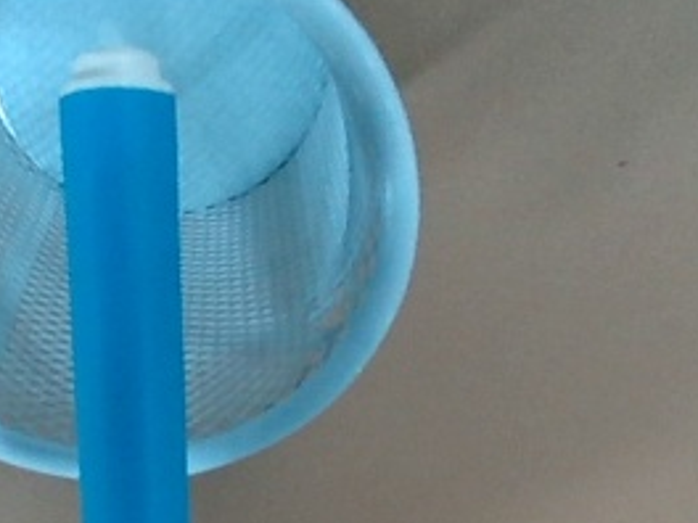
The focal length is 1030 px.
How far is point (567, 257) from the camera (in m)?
0.25
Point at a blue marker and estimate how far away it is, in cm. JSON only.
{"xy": [115, 106], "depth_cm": 13.0}
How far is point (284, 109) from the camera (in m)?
0.23
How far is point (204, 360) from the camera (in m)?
0.19
